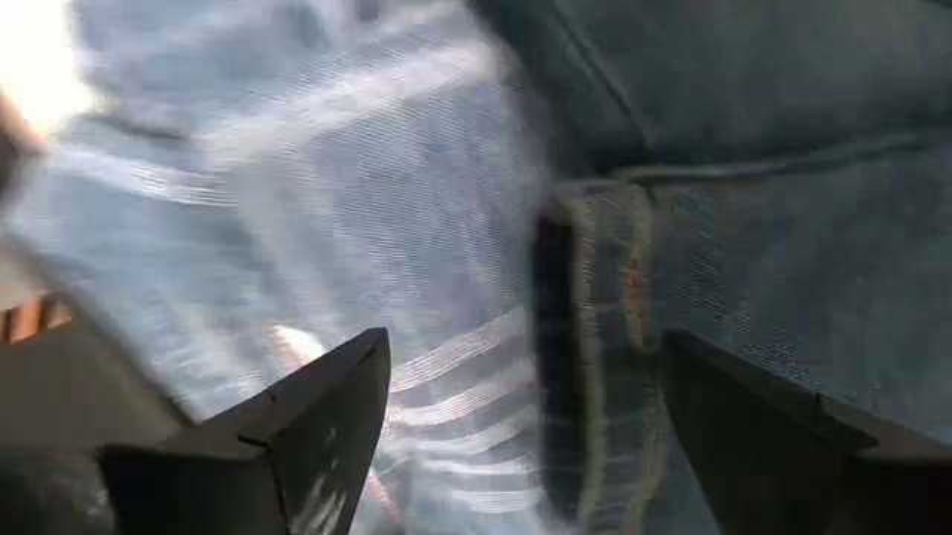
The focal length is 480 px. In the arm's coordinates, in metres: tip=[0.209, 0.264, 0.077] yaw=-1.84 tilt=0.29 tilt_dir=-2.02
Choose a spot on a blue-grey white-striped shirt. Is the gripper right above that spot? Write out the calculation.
Blue-grey white-striped shirt: at (298, 193)
Going straight down, the gripper lands at: (491, 303)
Error right in the picture ≈ -0.048 m
Error up in the picture ≈ 0.029 m
Picture right, in the arm's axes = (cos(yaw), sin(yaw)) = (cos(-1.84), sin(-1.84)) = (-0.266, -0.964)
Picture up, in the arm's axes = (-sin(yaw), cos(yaw)) = (0.964, -0.266)
Move = error right × picture right + error up × picture up = -0.048 × (-0.266, -0.964) + 0.029 × (0.964, -0.266) = (0.041, 0.039) m
Target = tip + move = (0.209, 0.264) + (0.041, 0.039) = (0.250, 0.303) m
Distance to move = √(0.041² + 0.039²) = 0.057 m
Lined up (within 0.02 m)? 0.057 ≥ 0.02, so no
